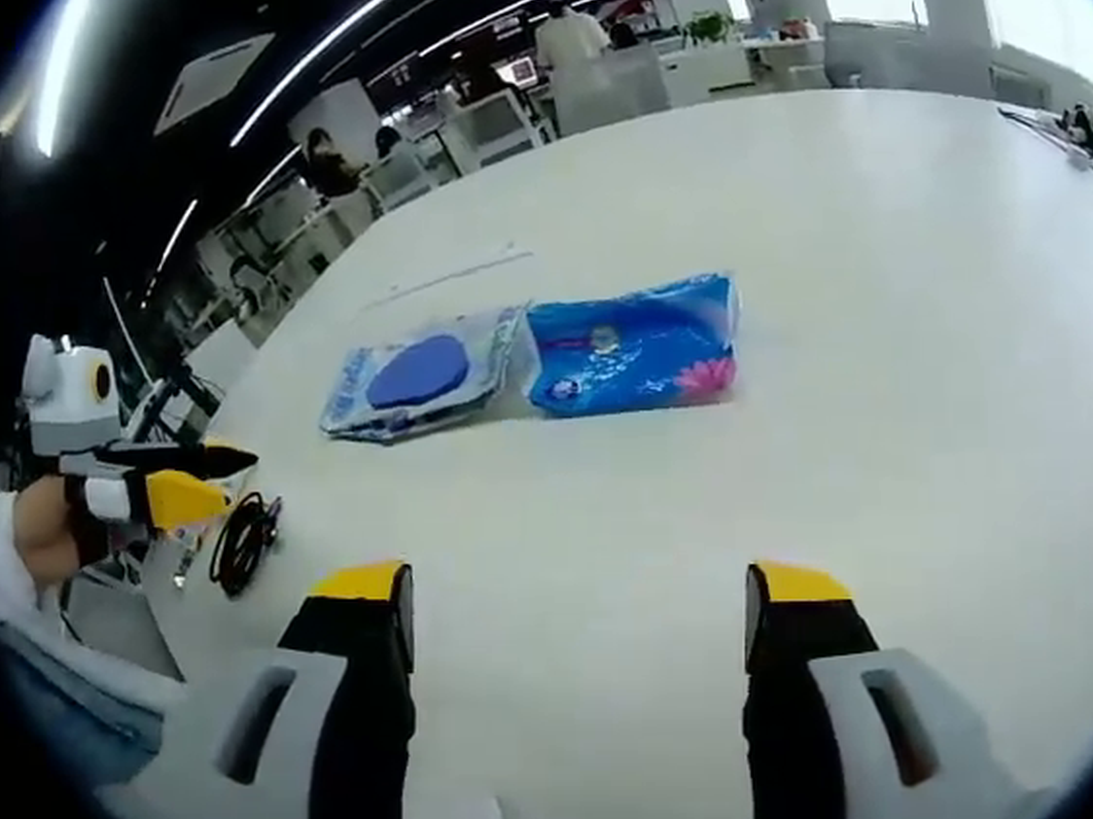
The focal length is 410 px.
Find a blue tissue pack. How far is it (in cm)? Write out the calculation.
Position in the image: (650, 349)
Edge pixels: (538, 358), (733, 335)
Apparent size = sqrt((733 - 538)^2 + (358 - 335)^2) = 196 px
Real size: about 12.6 cm
Depth = focal length * real size / apparent size = 410 * 12.6 / 196 = 26.4 cm
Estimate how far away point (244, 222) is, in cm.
373.2
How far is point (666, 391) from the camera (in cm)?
22.7
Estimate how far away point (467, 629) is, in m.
0.178
